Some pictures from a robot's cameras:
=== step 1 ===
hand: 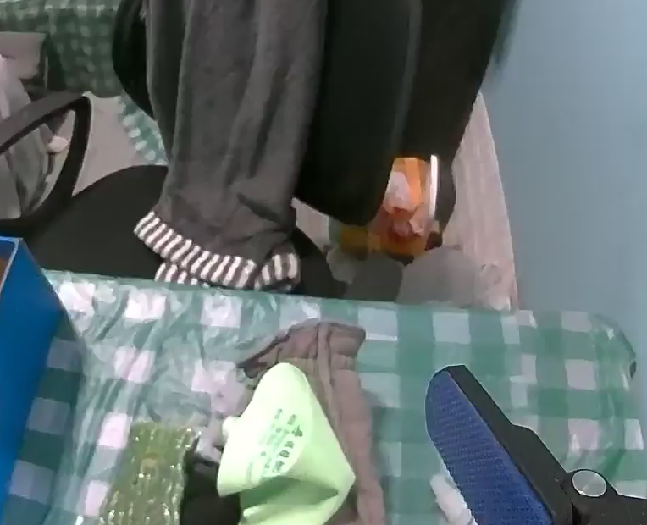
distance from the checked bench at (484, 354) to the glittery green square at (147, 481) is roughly 30.6 cm
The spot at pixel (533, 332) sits 47.7 cm from the camera.
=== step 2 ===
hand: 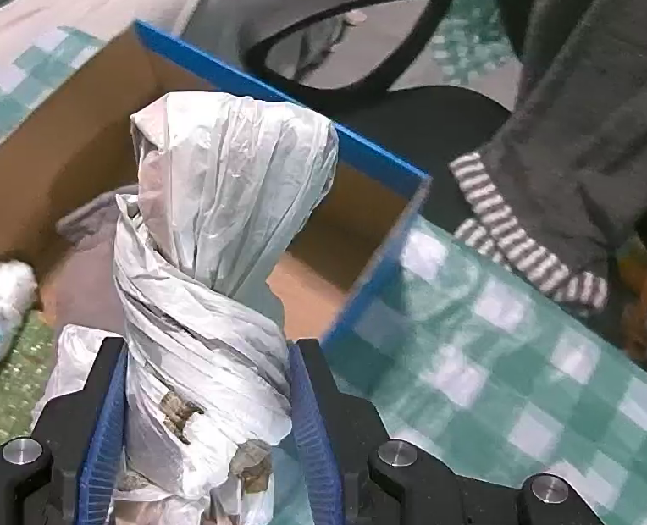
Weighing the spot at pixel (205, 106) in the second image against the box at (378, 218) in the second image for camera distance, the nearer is the spot at pixel (205, 106) in the second image.
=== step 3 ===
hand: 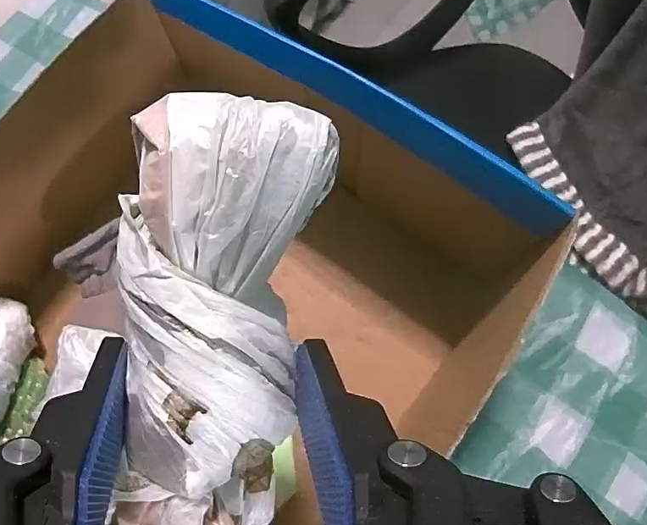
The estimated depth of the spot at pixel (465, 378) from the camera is 19.8 cm.
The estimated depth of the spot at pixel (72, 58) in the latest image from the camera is 21.2 cm.
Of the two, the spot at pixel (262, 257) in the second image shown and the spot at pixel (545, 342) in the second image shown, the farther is the spot at pixel (545, 342) in the second image shown.
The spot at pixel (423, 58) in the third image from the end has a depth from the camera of 102.8 cm.
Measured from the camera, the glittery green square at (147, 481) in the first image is 34.7 cm away.
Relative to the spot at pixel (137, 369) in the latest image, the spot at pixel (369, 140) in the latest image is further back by 12.4 cm.
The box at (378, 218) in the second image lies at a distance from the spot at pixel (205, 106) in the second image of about 23.1 cm.
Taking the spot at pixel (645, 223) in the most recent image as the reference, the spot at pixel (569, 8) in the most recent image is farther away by 69.8 cm.
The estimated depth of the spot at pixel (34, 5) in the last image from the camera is 35.4 cm.
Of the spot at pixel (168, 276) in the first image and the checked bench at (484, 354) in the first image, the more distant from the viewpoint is the spot at pixel (168, 276) in the first image.
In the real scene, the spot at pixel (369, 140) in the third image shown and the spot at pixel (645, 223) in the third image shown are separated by 42.8 cm, point to point.
